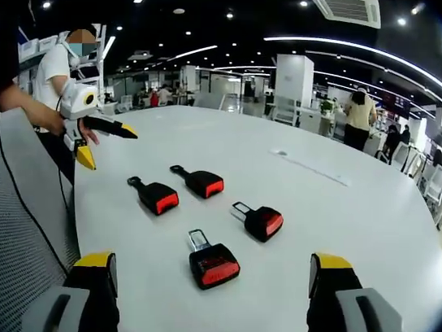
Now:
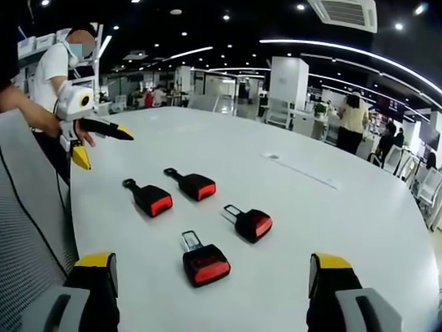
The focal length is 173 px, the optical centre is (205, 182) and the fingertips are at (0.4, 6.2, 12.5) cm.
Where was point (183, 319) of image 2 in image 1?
[189, 322]
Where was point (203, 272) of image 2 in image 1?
[211, 273]
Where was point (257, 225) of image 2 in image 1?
[267, 223]
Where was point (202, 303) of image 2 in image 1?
[209, 306]
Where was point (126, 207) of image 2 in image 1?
[131, 205]
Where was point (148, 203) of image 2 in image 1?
[153, 201]
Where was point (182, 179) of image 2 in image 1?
[188, 176]
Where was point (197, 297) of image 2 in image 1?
[204, 299]
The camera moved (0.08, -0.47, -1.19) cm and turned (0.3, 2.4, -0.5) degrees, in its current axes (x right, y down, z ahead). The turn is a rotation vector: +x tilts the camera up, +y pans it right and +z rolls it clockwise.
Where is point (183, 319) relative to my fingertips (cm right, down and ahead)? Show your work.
Same point in image 1: (189, 322)
Lens distortion: too large to triangulate
Depth ~ 15.0 cm
Right of the camera ~ -2.6 cm
Down from the camera ~ 15.6 cm
From the fingertips = (right, down, depth) - fingertips = (-2.6, 15.6, 15.0) - (0.4, 6.2, 12.5) = (-3.0, 9.4, 2.5) cm
Between the fingers? no
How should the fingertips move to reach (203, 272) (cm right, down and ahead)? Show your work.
Same point in image 1: (211, 273)
Lens distortion: too large to triangulate
Depth ~ 18.9 cm
Right of the camera ~ -0.3 cm
Down from the camera ~ 10.8 cm
From the fingertips = (right, down, depth) - fingertips = (-0.3, 10.8, 18.9) - (0.4, 6.2, 12.5) = (-0.7, 4.6, 6.4) cm
Between the fingers? no
